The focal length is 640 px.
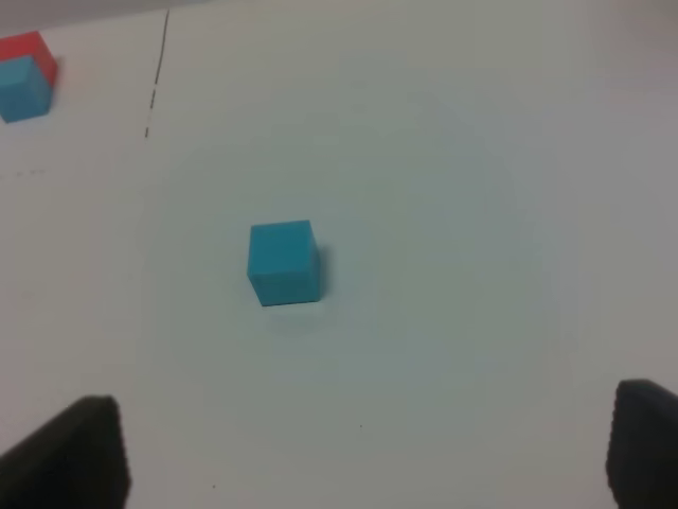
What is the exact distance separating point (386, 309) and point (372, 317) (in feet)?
0.036

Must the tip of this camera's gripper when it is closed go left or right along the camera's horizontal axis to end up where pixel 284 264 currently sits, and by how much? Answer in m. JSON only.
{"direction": "left", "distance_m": 0.038}

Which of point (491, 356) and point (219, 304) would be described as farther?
point (219, 304)

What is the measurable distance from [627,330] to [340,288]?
0.179 metres

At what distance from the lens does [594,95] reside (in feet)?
1.685

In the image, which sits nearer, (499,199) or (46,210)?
(499,199)

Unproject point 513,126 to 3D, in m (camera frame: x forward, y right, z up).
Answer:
(0.505, 0.139, 0.104)

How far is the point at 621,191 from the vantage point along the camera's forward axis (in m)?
0.450

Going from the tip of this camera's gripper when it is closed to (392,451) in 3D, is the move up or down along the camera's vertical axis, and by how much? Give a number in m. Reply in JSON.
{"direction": "down", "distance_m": 0.077}

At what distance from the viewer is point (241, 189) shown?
506 mm

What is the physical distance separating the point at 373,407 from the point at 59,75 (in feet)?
1.575

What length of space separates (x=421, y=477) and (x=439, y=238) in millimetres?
168

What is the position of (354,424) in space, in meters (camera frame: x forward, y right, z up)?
(0.372, 0.010, -0.096)

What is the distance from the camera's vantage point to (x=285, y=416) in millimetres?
381

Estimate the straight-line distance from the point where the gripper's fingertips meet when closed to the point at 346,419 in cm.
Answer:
26.2

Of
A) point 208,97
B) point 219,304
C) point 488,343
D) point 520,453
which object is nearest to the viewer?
point 520,453

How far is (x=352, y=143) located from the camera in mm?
520

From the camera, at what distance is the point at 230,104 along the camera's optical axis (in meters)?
0.574

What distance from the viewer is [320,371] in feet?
1.300

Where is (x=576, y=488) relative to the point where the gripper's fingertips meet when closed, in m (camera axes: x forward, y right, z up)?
(0.214, 0.120, -0.088)

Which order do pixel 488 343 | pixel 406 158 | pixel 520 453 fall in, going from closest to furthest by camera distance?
pixel 520 453 → pixel 488 343 → pixel 406 158

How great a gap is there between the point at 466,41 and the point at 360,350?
1.073 feet

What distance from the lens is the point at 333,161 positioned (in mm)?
510

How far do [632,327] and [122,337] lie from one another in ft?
1.068

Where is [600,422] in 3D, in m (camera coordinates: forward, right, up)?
(0.353, 0.144, -0.090)

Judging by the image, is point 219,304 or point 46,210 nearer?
point 219,304

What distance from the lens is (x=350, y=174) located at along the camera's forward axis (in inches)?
19.62
